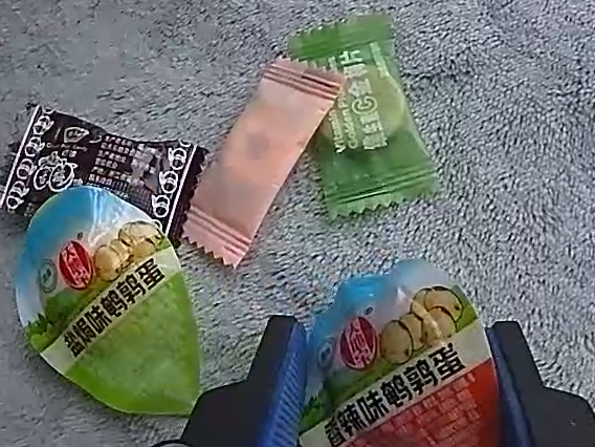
(1) If the green wafer packet at (368,121) and the brown candy at (90,163) were packed into a tray keeping their left-to-right order from the photo, which end would the green wafer packet at (368,121) go in, right or left?
Solution: right
(2) For a person standing opposite the camera and facing it, which side of the green wafer packet at (368,121) is the pink packet at (268,157) on from their point of view, left or right?
Solution: right
(3) If a spotlight sweeping sideways lit the pink packet at (268,157) first and then the green quail-egg packet at (116,310), which way was it moving, right or left?
Solution: left
